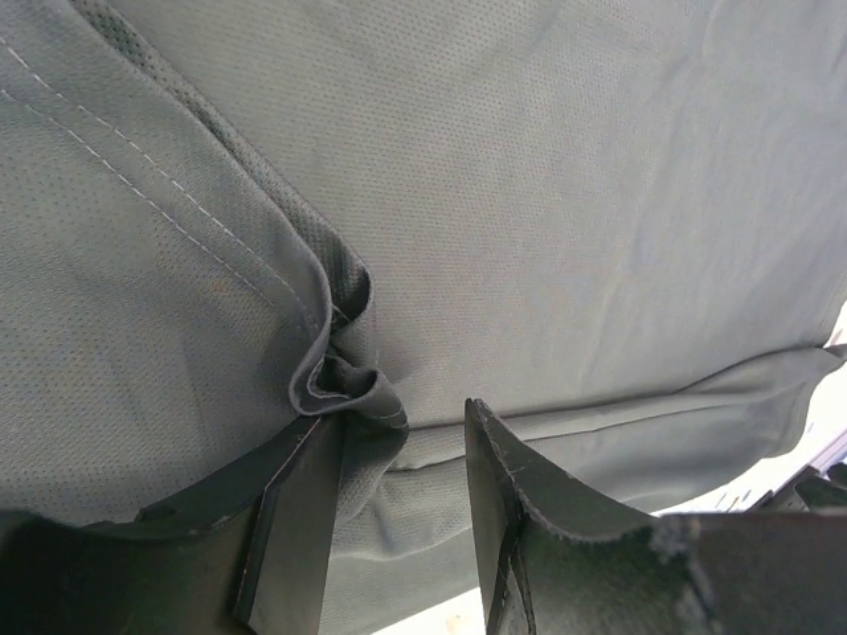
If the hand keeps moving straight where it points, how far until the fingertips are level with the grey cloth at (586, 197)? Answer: It's 6.8 centimetres.
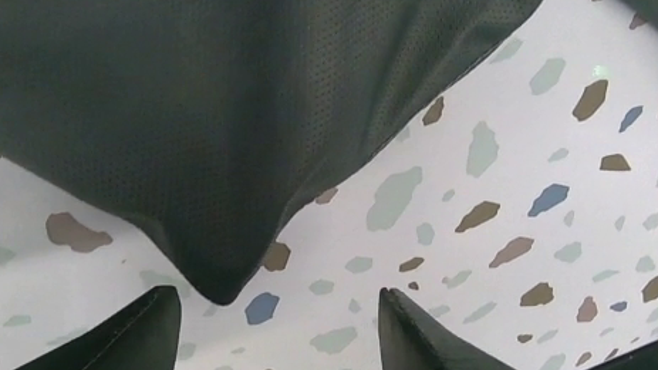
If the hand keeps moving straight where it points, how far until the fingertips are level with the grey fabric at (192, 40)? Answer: It's 3.6 centimetres.
